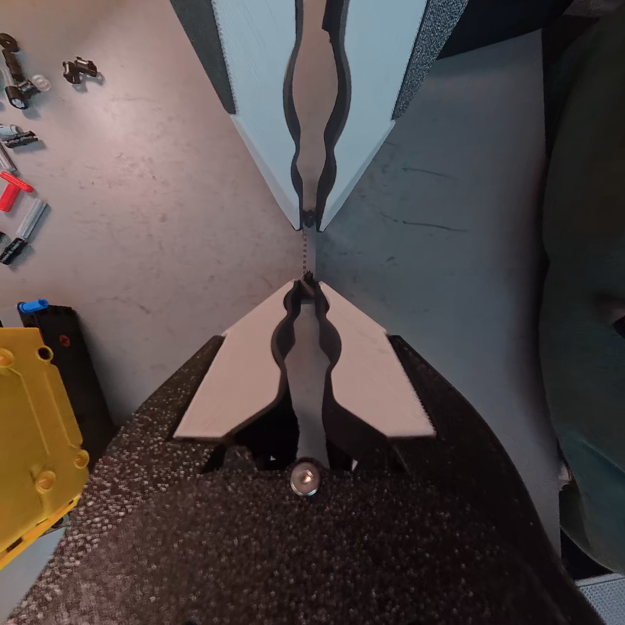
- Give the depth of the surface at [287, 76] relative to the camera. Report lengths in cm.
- The depth of the surface at [287, 76] is 9.4 cm.
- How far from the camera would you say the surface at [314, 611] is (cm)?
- The camera's distance to the surface at [314, 611] comes out to 3.8 cm.
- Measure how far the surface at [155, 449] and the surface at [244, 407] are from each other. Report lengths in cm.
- As the crow flies, the surface at [155, 449] to the surface at [244, 407] is 2.2 cm.
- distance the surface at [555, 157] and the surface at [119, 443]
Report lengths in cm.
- The direct distance between the surface at [555, 157] and the surface at [119, 443] works out to 27.2 cm.
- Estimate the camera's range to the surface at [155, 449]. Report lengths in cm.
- The surface at [155, 449] appears at a camera distance of 6.1 cm.
